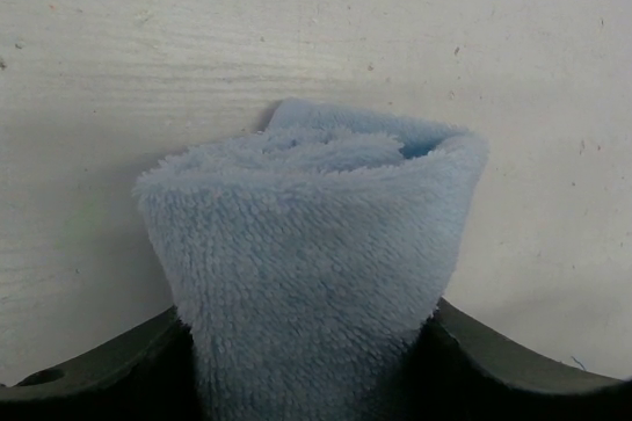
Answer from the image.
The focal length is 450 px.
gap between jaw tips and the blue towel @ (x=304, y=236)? About 2.2 inches.
